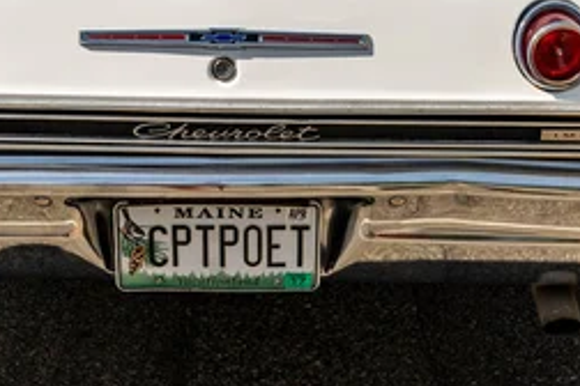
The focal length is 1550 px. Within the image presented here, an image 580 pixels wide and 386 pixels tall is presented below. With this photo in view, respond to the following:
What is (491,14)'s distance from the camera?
2.92 meters

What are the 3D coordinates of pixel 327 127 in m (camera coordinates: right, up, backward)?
(0.07, 0.12, -2.93)

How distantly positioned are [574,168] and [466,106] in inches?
10.0

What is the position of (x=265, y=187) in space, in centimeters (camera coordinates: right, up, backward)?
(-5, 1, -294)

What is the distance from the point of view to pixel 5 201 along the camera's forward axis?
2943 mm

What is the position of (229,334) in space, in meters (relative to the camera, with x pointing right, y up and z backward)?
(-0.16, -0.37, -4.05)

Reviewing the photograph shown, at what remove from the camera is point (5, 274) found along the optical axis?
3.11 meters

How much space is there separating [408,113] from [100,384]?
1279mm

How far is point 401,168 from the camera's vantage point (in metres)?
2.97

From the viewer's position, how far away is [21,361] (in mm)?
3901

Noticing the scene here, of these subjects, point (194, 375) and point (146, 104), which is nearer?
point (146, 104)

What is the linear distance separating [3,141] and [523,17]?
1.01m

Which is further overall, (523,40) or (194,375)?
(194,375)

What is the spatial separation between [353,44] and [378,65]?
0.06m

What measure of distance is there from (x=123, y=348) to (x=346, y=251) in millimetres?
1072

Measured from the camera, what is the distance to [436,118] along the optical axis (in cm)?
294

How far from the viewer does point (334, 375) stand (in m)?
3.89

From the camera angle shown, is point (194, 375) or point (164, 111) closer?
point (164, 111)

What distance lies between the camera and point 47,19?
9.41 ft

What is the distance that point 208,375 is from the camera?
3863 millimetres

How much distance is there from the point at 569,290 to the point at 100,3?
118 centimetres
